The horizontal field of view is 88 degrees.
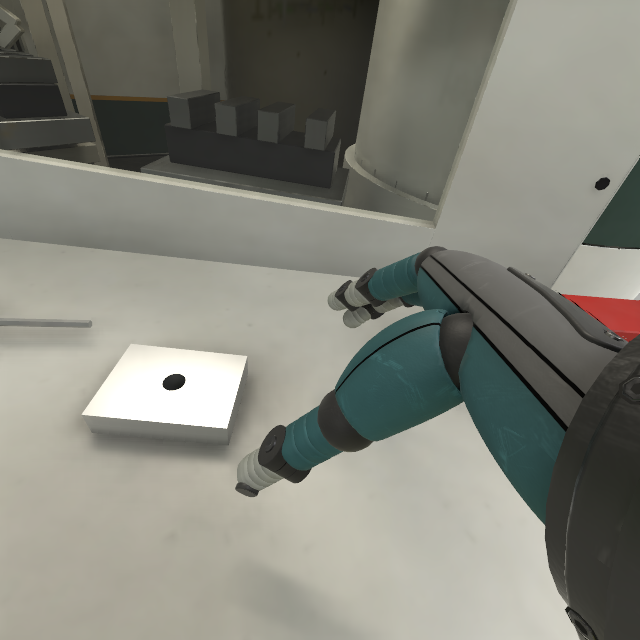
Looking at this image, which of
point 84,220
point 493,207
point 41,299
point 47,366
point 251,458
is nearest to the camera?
point 251,458

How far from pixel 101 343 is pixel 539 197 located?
45.3 centimetres

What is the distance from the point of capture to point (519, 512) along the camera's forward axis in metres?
0.16

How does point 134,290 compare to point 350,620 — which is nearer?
point 350,620

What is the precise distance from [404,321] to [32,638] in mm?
163

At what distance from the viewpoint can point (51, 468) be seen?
15.3cm

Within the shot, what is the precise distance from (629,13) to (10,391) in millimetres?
535

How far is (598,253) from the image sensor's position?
27.23 inches

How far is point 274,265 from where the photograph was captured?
0.48 meters

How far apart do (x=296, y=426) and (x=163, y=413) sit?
9.5 cm

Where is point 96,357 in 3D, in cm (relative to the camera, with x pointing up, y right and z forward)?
(-2.4, -14.1, 20.7)

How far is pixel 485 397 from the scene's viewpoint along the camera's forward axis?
0.06 meters

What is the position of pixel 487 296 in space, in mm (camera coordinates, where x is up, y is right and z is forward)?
(5, 38, 75)

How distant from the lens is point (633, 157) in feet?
1.11

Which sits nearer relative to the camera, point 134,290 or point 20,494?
point 20,494

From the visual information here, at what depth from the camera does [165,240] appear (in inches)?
18.73

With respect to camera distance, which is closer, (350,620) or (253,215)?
(350,620)

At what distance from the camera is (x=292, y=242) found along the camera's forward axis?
451 mm

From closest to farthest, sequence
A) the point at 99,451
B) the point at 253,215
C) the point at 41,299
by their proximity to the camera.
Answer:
1. the point at 99,451
2. the point at 41,299
3. the point at 253,215

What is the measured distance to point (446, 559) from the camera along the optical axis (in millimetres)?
144

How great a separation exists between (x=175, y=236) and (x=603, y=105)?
1.681ft

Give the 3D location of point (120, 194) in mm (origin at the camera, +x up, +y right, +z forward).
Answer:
(169, -269, 441)

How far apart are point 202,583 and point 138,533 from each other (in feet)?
0.11
